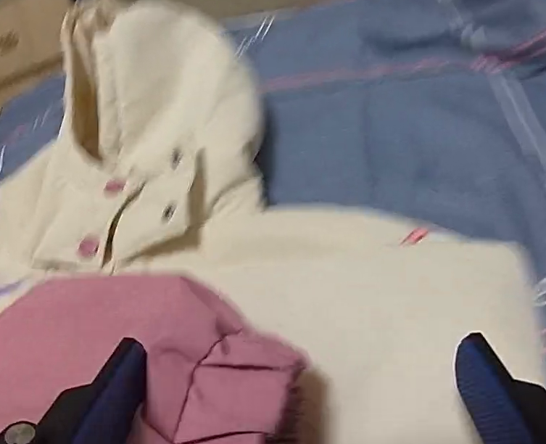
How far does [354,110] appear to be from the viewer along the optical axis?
405 millimetres

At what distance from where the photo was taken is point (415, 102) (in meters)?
0.391

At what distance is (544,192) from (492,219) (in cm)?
5.2

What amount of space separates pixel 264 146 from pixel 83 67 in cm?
19.1

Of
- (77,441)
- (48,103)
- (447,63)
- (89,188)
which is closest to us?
(77,441)

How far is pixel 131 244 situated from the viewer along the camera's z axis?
268mm

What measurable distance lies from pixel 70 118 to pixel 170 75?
3.90 inches

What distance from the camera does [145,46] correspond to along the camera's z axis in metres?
0.390

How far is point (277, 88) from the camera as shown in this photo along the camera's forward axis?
487 millimetres

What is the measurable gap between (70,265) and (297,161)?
7.72 inches

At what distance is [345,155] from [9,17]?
100.9 centimetres

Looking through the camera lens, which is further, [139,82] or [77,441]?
[139,82]

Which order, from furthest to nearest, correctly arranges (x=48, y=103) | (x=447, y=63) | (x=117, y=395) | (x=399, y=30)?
(x=48, y=103) > (x=399, y=30) > (x=447, y=63) > (x=117, y=395)

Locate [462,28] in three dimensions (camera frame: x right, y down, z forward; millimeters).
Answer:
(223, -232, 461)

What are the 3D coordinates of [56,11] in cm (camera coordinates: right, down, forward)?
(-52.1, -49.3, 88.6)

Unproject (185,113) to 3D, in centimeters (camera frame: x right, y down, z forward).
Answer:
(-7.1, -8.7, 34.7)

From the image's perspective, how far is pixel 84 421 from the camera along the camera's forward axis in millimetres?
77

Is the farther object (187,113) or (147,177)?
(187,113)

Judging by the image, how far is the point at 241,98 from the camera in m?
0.360

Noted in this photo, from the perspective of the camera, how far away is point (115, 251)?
0.891 ft

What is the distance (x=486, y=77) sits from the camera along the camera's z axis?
0.399 meters

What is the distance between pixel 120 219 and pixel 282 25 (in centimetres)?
48.9

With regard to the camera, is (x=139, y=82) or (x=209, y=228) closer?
(x=209, y=228)
